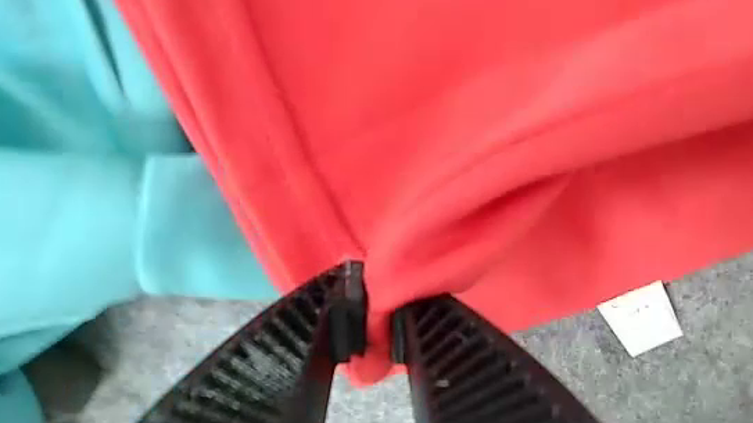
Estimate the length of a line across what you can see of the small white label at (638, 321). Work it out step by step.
True span ≈ 1.7 cm
Endpoints: (614, 332), (674, 305)
Apparent span = sqrt((674 - 614)^2 + (332 - 305)^2) = 66 px
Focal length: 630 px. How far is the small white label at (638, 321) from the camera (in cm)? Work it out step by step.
Distance = focal length * true span / apparent span = 630 * 1.7 / 66 = 16.2 cm
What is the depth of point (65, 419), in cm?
18.5
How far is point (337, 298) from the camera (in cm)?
11.2
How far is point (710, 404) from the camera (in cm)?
16.5
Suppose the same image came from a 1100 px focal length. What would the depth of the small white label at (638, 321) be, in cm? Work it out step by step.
Distance = focal length * true span / apparent span = 1100 * 1.7 / 66 = 28.3 cm
